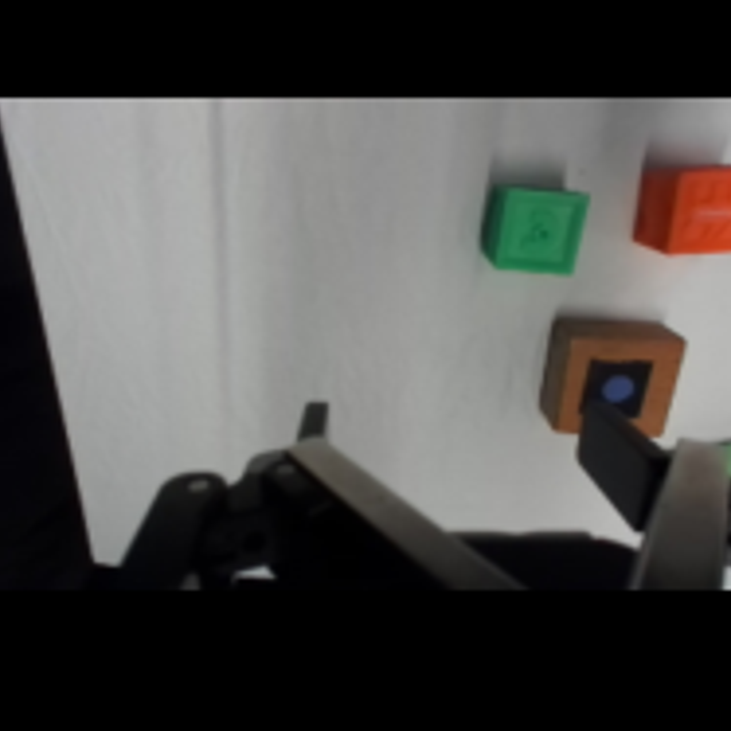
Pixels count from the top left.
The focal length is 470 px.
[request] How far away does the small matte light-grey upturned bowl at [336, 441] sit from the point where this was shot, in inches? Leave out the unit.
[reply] No small matte light-grey upturned bowl in view
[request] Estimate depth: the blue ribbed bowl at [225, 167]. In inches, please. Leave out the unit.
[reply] No blue ribbed bowl in this image
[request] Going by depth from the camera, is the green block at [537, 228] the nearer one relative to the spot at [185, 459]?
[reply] Yes
